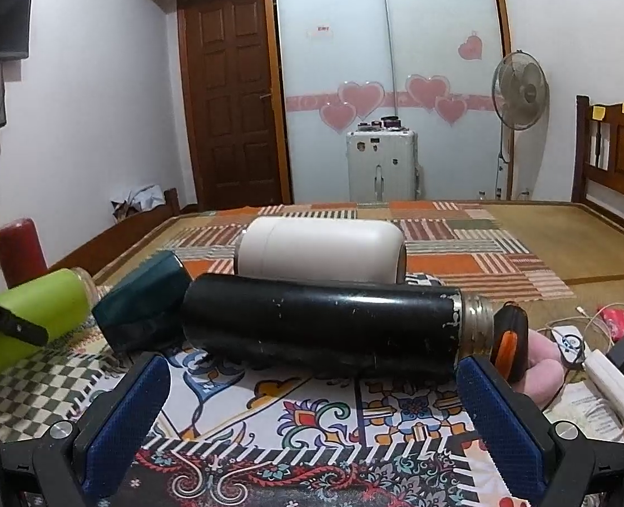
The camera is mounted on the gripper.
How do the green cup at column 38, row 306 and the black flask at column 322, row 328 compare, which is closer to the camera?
the black flask

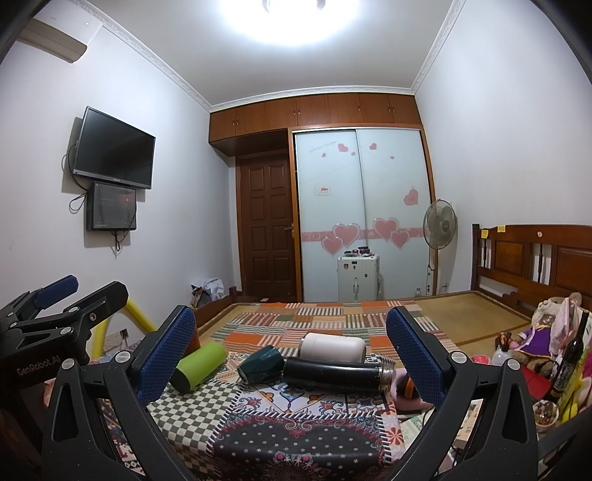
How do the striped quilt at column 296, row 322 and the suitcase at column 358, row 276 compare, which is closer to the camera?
the striped quilt

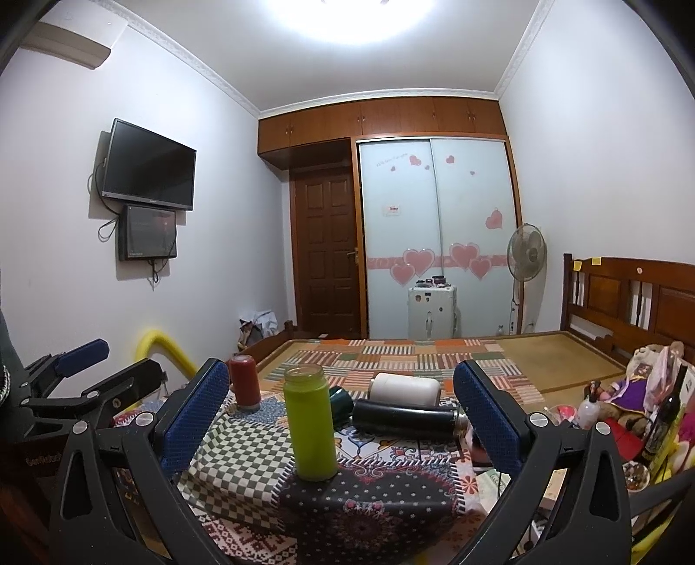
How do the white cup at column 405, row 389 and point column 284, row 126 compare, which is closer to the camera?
the white cup at column 405, row 389

